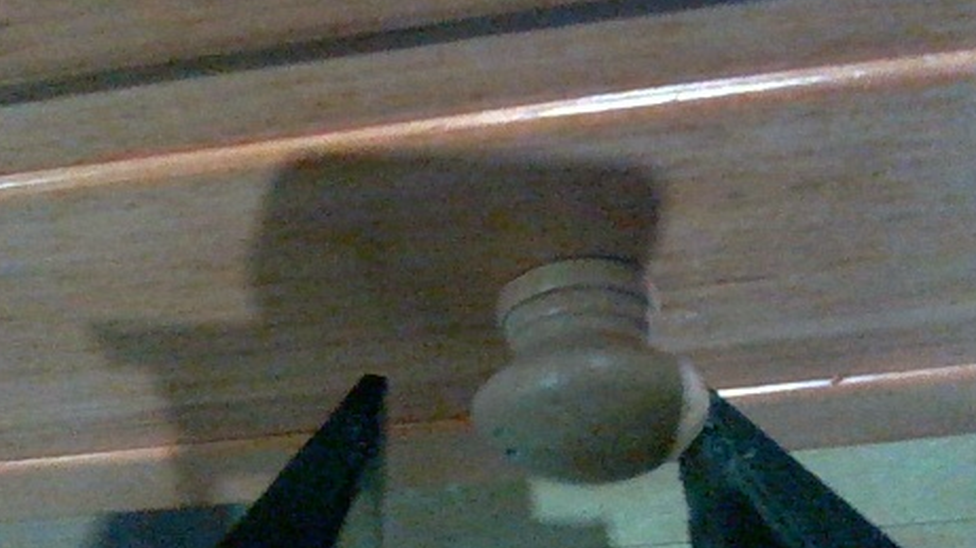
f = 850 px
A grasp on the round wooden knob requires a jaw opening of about 1.9 centimetres.
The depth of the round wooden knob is 7.9 centimetres.
